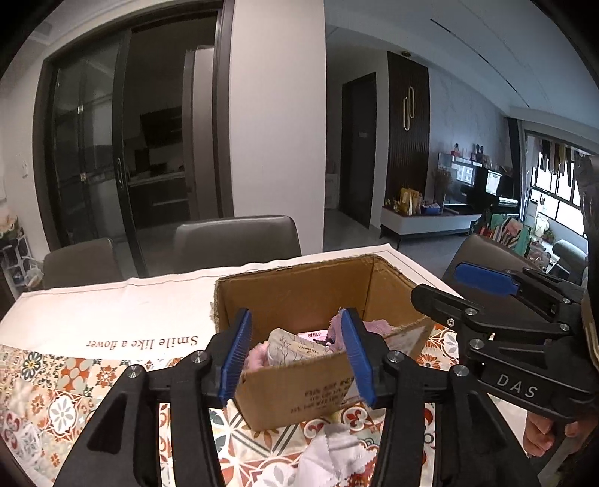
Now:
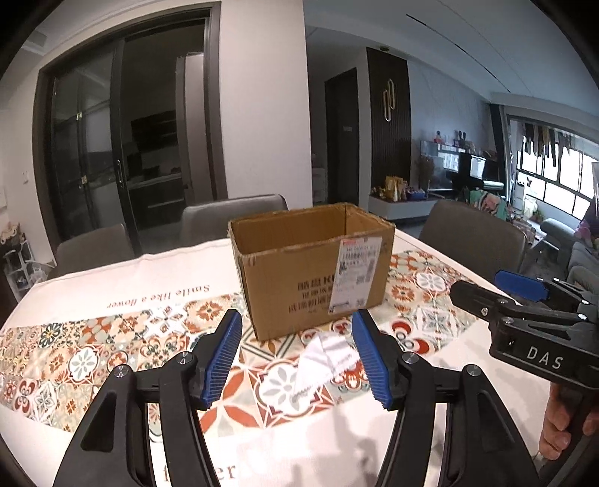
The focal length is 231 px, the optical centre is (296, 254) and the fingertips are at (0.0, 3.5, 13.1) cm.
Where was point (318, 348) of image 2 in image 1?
[323, 449]
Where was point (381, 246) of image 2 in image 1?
[419, 336]
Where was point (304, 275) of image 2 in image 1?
[314, 382]
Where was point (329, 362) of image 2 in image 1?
[335, 466]
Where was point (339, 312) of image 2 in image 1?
[352, 402]
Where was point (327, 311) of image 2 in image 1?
[338, 404]
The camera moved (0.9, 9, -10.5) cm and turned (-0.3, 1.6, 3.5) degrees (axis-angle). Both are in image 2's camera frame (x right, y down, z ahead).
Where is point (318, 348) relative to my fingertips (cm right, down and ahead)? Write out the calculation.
Same point in image 1: (323, 449)
Lens distortion: too large to triangulate
Depth by eye: about 29.9 cm
Right of the camera: about 3.0 cm
Down from the camera: about 13.0 cm
From the fingertips = (right, down, depth) - fingertips = (3.0, 13.0, 29.9) - (0.0, 3.5, 13.1) = (3.0, 9.5, 16.8) cm
Between the fingers? no
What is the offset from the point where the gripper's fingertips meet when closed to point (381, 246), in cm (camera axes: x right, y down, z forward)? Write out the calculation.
Same point in image 1: (419, 336)
Lens distortion: too large to triangulate
Depth by eye: about 32.4 cm
Right of the camera: about 12.4 cm
Down from the camera: about -1.2 cm
From the fingertips = (right, down, depth) - fingertips = (12.4, -1.2, 32.4) - (0.0, 3.5, 13.1) = (12.4, -4.7, 19.3) cm
Between the fingers? no
